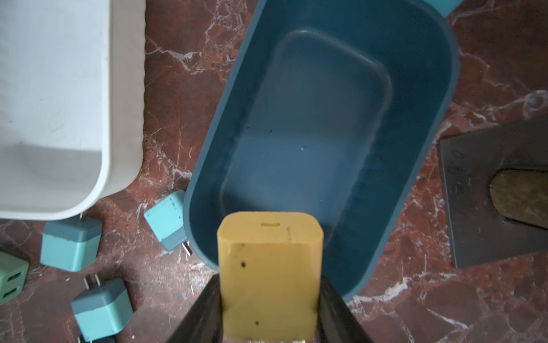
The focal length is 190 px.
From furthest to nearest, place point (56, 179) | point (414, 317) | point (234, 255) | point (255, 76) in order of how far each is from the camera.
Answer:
point (414, 317) → point (56, 179) → point (255, 76) → point (234, 255)

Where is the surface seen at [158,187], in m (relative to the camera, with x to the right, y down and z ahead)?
(-0.123, 0.016, 0.218)

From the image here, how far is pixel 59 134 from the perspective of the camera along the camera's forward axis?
0.209 meters

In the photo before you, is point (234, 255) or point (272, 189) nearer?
point (234, 255)

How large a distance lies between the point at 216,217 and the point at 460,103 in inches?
11.67

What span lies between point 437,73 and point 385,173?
8.6 cm

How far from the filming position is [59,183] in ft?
0.688

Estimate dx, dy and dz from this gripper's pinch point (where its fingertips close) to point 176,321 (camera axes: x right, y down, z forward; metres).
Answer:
(-0.110, 0.115, 0.135)

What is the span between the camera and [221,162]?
0.624 ft

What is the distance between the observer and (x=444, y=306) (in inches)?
9.22

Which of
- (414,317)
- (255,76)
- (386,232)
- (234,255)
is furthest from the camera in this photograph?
(414,317)

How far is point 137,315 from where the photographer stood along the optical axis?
0.228 metres

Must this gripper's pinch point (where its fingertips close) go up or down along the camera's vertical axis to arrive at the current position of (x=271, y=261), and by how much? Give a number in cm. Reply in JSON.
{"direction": "up", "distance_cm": 2.0}

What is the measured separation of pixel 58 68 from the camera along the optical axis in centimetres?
20.4

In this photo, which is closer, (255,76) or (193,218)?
(193,218)

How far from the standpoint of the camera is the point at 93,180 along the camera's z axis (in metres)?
0.211

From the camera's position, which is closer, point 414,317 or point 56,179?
point 56,179

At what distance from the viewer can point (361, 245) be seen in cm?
17.8

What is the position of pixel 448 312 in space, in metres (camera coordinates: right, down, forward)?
(0.221, 0.159, 0.235)

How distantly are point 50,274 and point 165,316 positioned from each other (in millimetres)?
140

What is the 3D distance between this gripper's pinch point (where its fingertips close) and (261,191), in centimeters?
12.4

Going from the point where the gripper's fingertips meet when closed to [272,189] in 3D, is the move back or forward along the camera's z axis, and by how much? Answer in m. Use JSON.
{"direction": "forward", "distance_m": 0.120}

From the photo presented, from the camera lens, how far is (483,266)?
0.232 meters

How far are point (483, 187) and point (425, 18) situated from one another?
19.3 cm

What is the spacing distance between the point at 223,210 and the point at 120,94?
0.444 ft

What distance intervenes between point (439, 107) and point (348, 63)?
0.316 feet

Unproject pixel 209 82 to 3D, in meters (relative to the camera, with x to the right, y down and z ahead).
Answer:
(-0.063, -0.092, 0.211)
